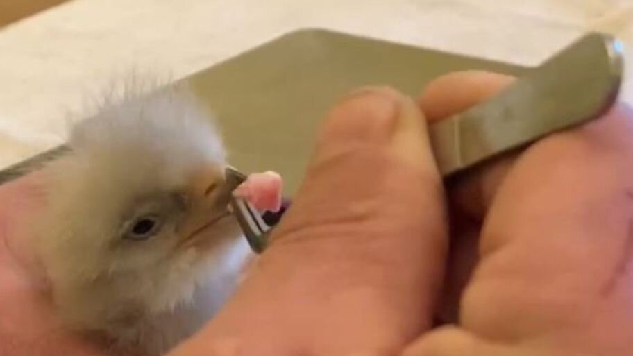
farther object (the metal tweezers | the white fluffy chick) - The white fluffy chick
